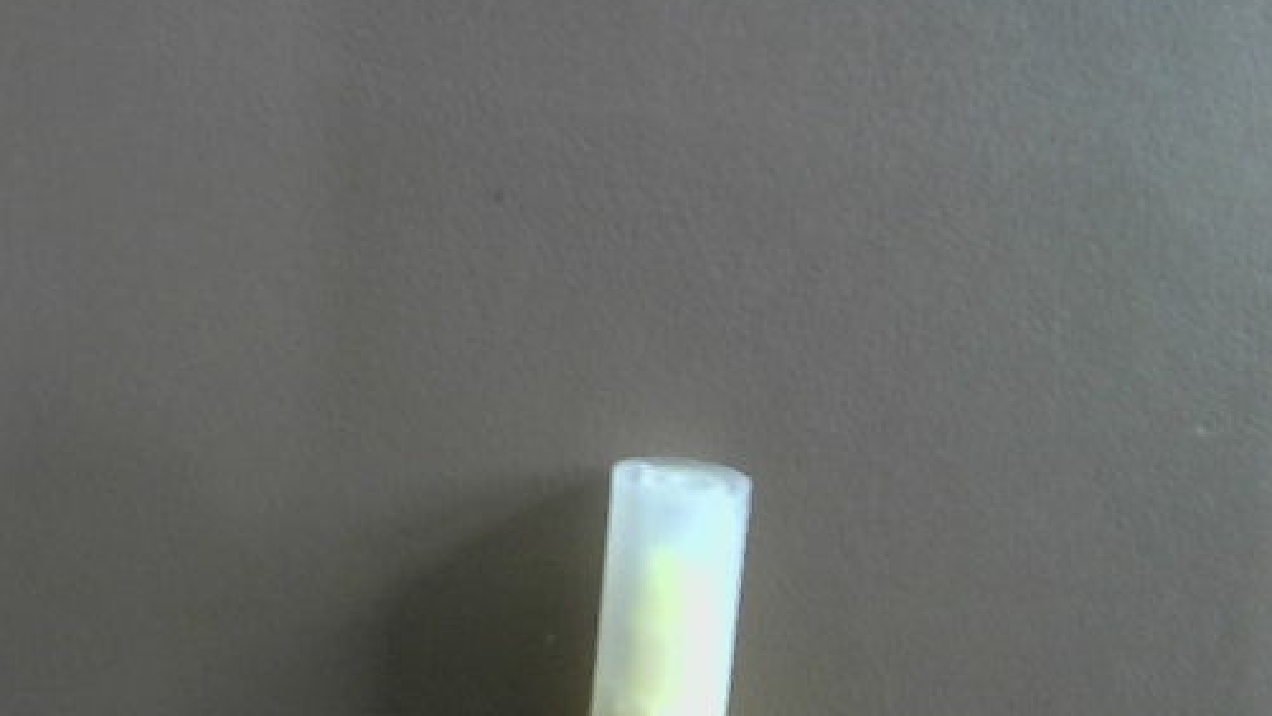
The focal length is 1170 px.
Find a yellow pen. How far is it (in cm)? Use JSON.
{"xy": [676, 519], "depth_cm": 12.9}
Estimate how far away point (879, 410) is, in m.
0.14
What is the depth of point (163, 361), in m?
0.14
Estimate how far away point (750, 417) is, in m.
0.14
